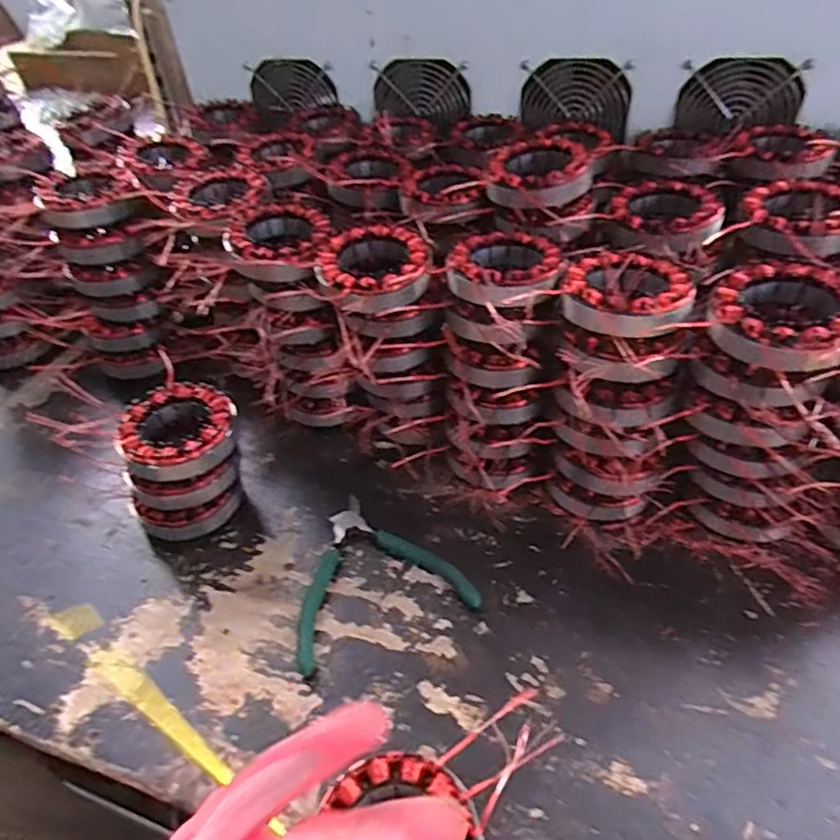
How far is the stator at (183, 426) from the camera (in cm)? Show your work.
Opposite edges: (115, 440), (234, 440)
True span ≈ 9.5 cm
Apparent span = 234 − 115 = 119 px
Focal length ≈ 600 px
Distance from the camera = focal length × true span ÷ apparent span = 600 × 9.5 ÷ 119 = 47.9 cm
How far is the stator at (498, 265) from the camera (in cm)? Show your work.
Opposite edges: (444, 267), (564, 267)
True span ≈ 9.0 cm
Apparent span = 564 − 444 = 120 px
Distance from the camera = focal length × true span ÷ apparent span = 600 × 9.0 ÷ 120 = 45.0 cm
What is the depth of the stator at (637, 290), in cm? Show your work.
Opposite edges: (561, 284), (693, 308)
True span ≈ 9.3 cm
Apparent span = √((693 − 561)² + (308 − 284)²) = 134 px
Distance from the camera = focal length × true span ÷ apparent span = 600 × 9.3 ÷ 134 = 41.6 cm
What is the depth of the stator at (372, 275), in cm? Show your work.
Opposite edges: (314, 267), (431, 267)
True span ≈ 9.1 cm
Apparent span = 431 − 314 = 117 px
Distance from the camera = focal length × true span ÷ apparent span = 600 × 9.1 ÷ 117 = 46.7 cm
